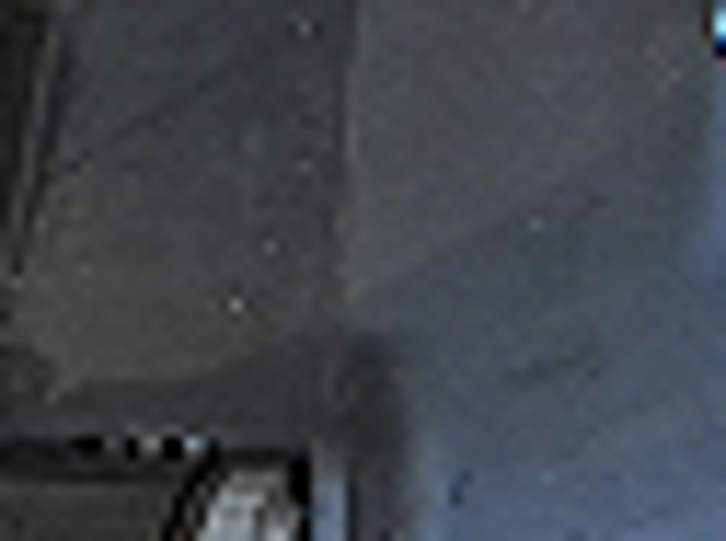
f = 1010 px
**Give me the depth of the point at [397, 385].**
41.2 cm

**Which is nearer in depth, the point at [651, 282] or the point at [40, 74]?**
the point at [651, 282]

**How far is the point at [397, 512] from me, looking through this camera?**
39.8 cm

**How far apart, point to point, are the point at [97, 201] and the point at [397, 512]?**
21.1 cm

**From where this photo was taken, how far away is the point at [339, 293]?**
42.8 cm

